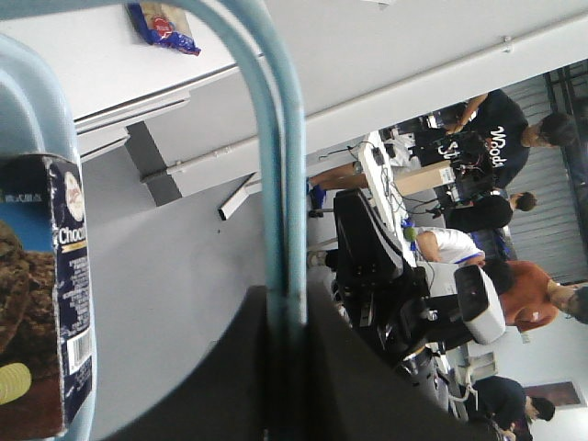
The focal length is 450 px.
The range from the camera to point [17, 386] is 198 millimetres.
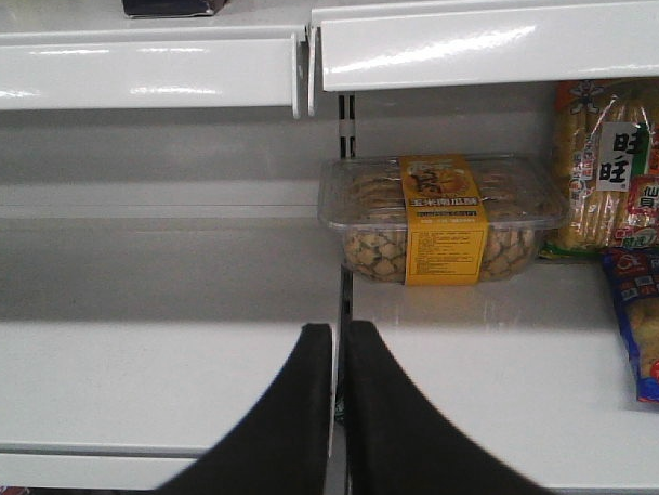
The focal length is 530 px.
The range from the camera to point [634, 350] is 438 millimetres.
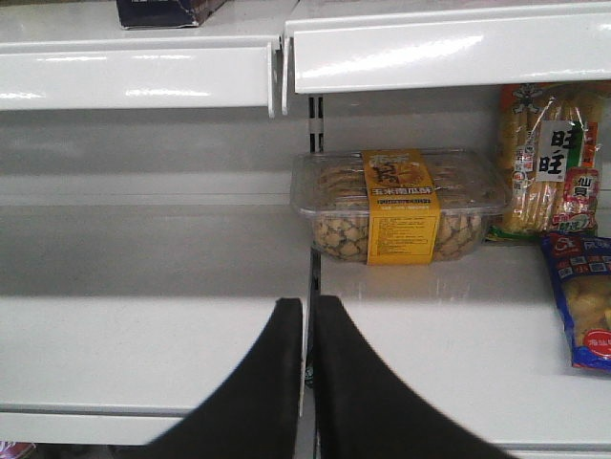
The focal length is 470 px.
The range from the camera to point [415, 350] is 442 millimetres.
